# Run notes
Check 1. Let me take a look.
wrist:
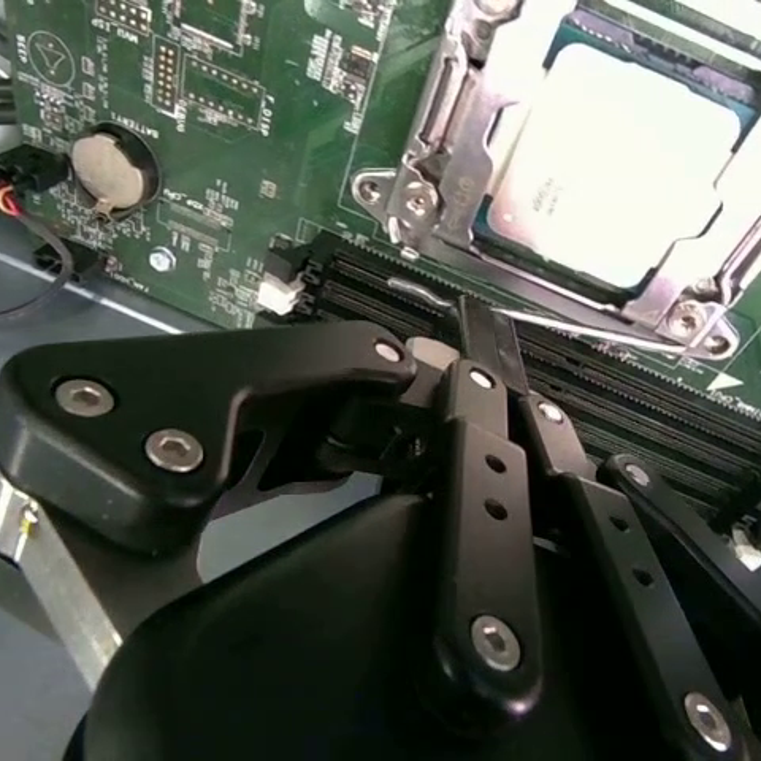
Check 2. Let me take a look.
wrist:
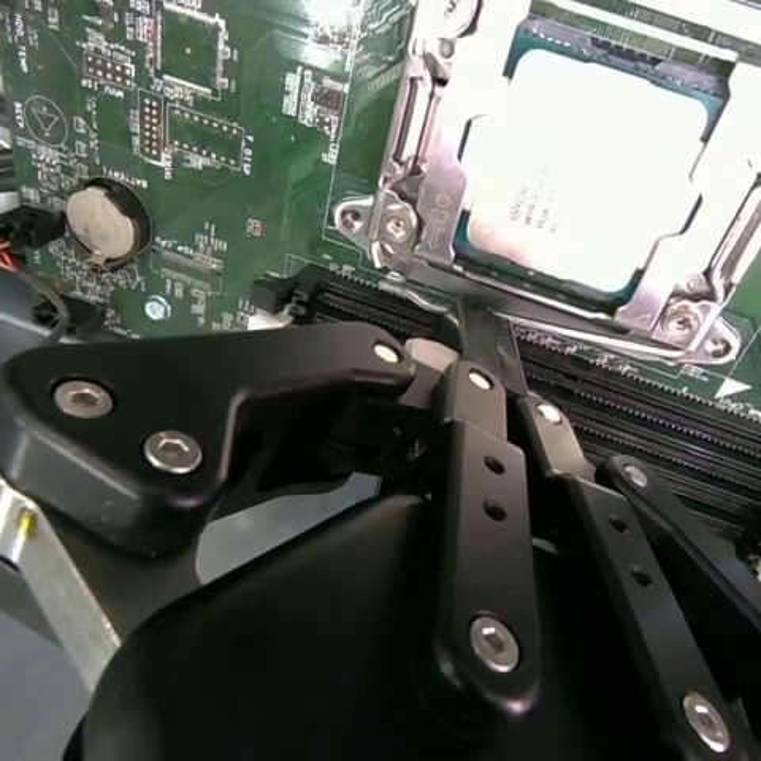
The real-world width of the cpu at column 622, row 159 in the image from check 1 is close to 4.4 cm.
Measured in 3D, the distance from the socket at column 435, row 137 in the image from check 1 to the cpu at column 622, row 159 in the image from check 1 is 4.0 cm.
